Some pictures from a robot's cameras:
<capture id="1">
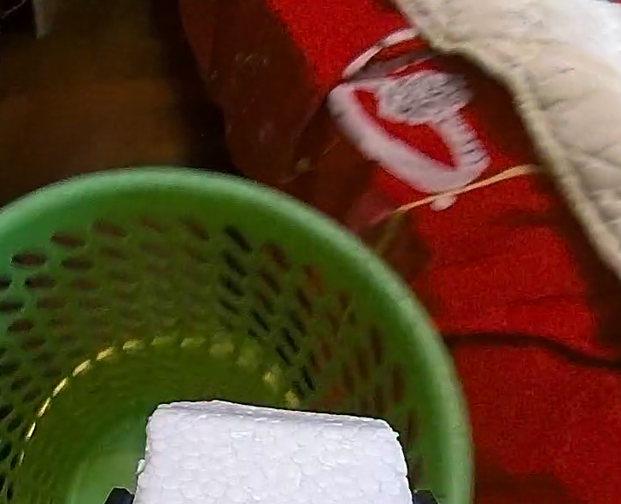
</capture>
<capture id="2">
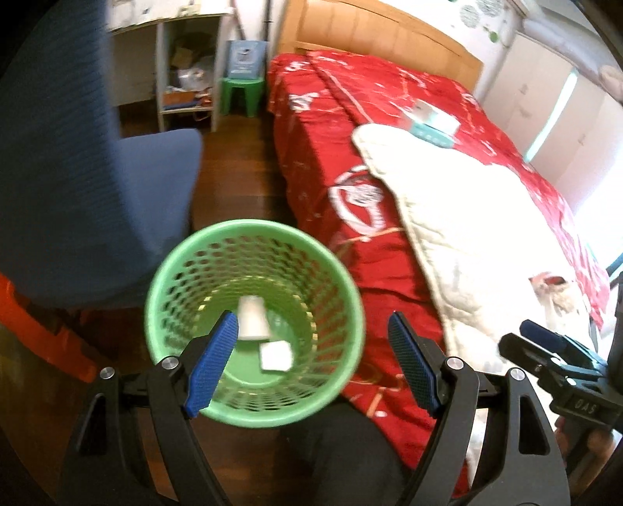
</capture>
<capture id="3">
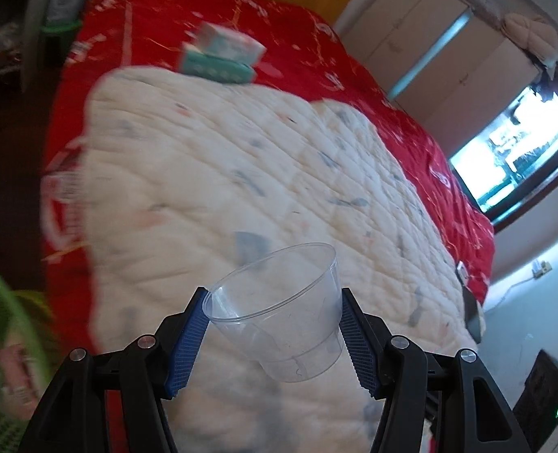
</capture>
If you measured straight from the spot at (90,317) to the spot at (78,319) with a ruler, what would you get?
1.8 cm
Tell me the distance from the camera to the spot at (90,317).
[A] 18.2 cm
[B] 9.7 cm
A
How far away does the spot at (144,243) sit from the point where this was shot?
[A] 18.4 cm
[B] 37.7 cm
A
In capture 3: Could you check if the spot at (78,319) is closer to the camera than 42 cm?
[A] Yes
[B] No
A
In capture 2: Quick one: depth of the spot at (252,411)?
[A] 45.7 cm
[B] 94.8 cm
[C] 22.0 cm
C
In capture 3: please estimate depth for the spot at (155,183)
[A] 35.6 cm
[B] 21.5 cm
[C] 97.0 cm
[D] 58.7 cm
B
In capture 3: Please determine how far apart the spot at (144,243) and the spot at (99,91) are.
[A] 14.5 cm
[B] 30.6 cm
B
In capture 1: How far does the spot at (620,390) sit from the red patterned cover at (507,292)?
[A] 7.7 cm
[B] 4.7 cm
A
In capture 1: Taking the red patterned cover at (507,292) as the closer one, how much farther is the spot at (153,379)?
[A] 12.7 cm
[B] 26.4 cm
A
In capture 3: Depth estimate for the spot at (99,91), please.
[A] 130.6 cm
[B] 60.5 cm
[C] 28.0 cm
C
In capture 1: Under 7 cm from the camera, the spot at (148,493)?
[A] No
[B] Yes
A
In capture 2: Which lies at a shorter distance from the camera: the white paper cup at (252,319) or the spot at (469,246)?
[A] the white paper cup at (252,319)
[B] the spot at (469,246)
B
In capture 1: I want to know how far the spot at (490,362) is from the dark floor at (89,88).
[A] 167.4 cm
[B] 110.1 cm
B
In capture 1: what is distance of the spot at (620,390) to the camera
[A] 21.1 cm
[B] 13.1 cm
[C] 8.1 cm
A
